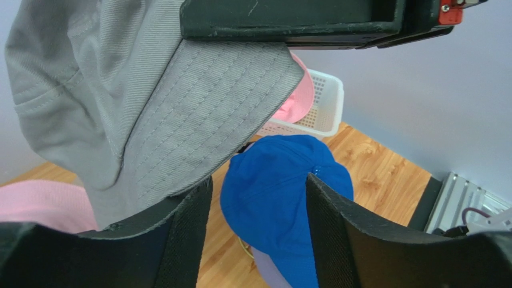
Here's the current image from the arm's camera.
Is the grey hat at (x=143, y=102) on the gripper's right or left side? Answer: Left
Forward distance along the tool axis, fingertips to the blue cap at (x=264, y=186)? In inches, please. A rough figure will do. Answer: 4 inches
